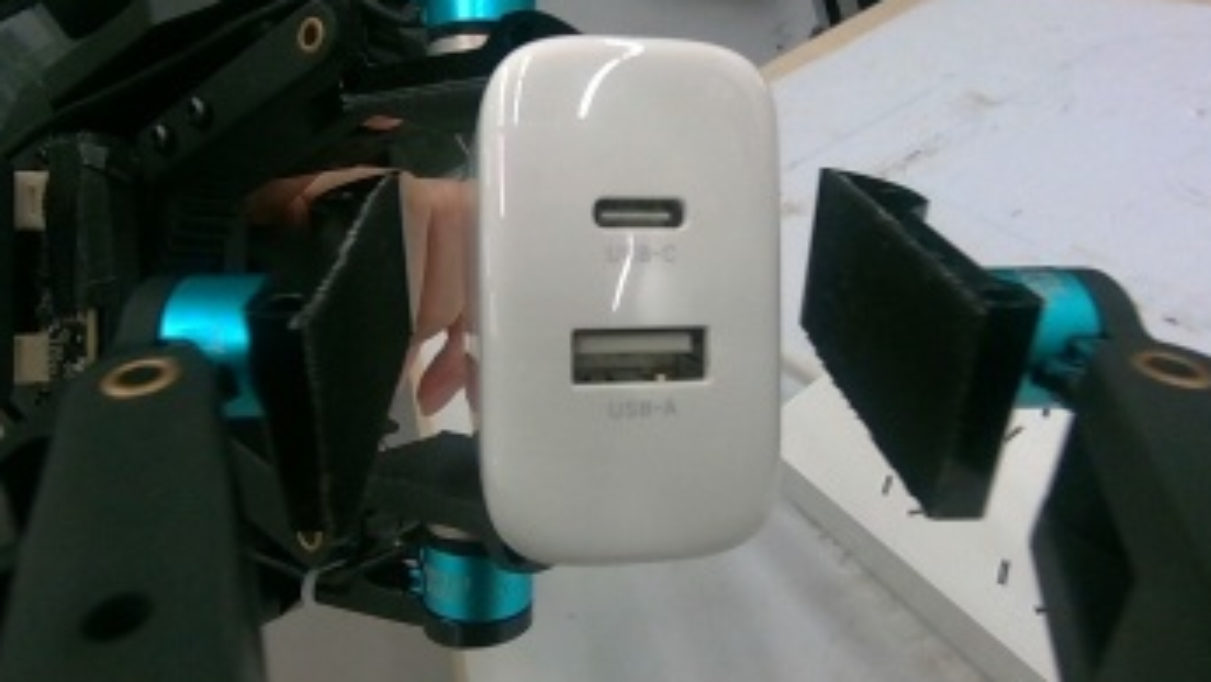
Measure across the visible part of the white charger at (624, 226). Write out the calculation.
Actual size ≈ 5.3 cm
Edges: (624, 40), (624, 561)
Apparent size = 561 - 40 = 521 px
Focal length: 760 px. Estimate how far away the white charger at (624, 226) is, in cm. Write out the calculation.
Distance from the camera = focal length × actual size / apparent size = 760 × 5.3 / 521 = 7.7 cm
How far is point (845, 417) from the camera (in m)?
0.27
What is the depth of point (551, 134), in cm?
7.5
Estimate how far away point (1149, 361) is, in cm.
6.8
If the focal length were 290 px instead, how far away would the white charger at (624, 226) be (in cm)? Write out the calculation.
Distance from the camera = focal length × actual size / apparent size = 290 × 5.3 / 521 = 3.0 cm
